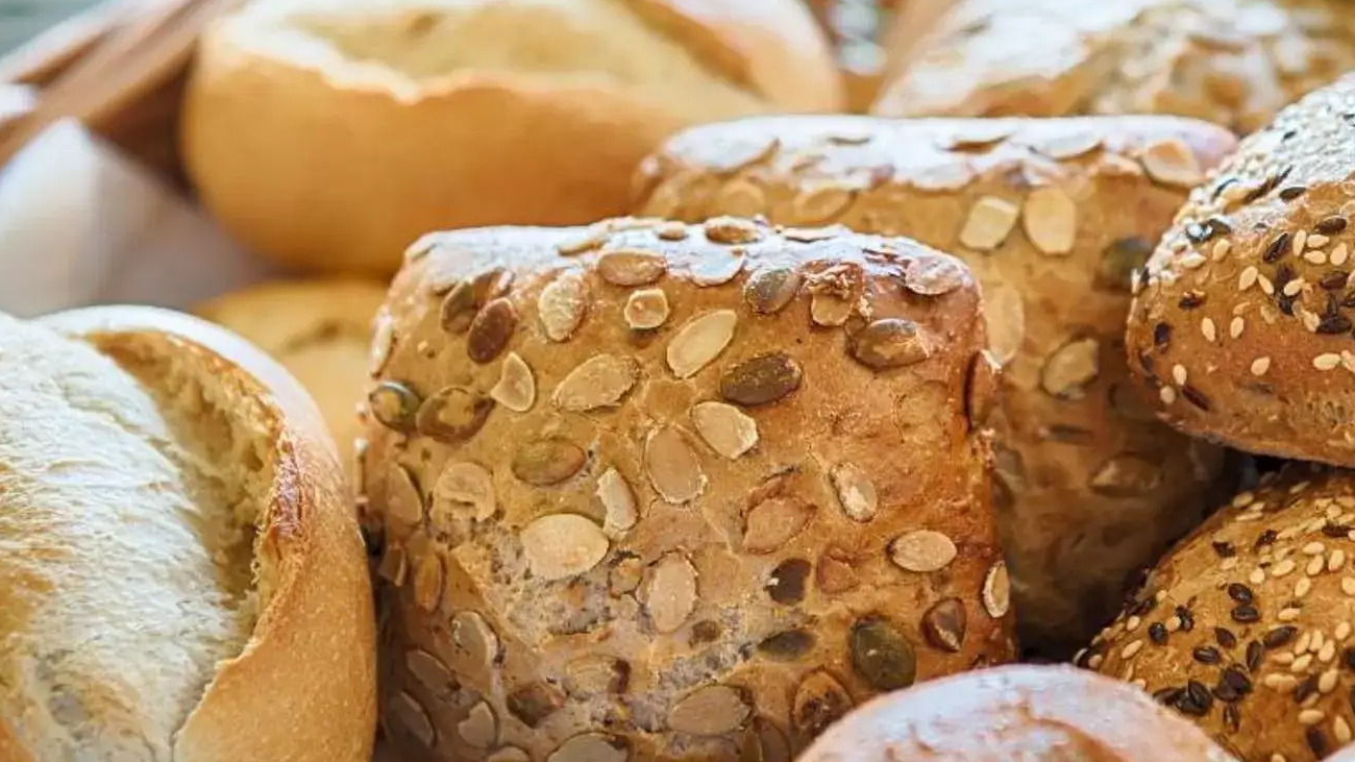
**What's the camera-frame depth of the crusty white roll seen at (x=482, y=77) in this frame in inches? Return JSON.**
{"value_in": 25.1}

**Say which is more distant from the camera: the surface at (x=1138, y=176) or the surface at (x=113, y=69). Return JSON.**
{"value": "surface at (x=113, y=69)"}

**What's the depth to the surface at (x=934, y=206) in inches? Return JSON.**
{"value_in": 22.5}

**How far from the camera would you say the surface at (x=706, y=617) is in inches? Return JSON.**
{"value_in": 20.6}

